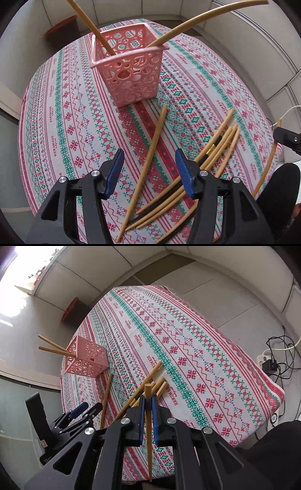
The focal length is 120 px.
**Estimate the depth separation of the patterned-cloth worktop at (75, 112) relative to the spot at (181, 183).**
3.4 centimetres more distance.

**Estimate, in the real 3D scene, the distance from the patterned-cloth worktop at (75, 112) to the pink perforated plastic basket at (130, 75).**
Straight line: 12.9 centimetres.

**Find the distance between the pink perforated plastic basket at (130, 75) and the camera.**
Close to 11.9 centimetres.

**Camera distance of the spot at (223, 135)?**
Around 16.2 centimetres.

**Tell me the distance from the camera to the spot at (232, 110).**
Estimated at 17.8 centimetres.

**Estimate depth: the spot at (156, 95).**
It's about 18.5 centimetres away.

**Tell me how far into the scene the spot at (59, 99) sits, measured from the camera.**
18.5 centimetres, roughly.

